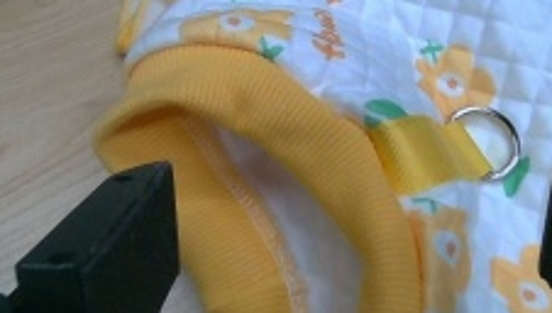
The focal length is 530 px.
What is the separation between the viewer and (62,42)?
0.648 feet

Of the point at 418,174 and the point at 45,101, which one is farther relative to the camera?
the point at 45,101

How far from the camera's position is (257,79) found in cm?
13.4

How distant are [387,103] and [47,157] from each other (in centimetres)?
11.0

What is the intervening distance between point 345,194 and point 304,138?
0.017m

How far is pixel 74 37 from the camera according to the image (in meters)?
0.199

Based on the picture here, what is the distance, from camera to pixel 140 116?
145 mm

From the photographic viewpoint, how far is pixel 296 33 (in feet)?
0.465

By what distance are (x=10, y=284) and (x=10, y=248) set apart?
11mm

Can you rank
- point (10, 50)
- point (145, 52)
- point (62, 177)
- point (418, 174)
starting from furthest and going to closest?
point (10, 50) > point (62, 177) > point (145, 52) > point (418, 174)

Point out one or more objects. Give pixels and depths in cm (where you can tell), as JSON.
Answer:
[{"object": "metal ring", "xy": [487, 135]}, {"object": "garment", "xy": [475, 57], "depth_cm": 17.0}]

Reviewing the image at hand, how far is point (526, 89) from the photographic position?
0.538 ft

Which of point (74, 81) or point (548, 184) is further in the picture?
point (74, 81)

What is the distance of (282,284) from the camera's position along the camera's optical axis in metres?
0.139

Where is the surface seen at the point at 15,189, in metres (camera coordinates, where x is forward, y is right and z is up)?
(0.169, -0.080, -0.010)

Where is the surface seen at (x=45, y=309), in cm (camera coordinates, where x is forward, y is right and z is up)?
(6.7, -2.8, -1.9)

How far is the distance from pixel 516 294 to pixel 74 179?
136mm

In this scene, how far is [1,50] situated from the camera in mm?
195
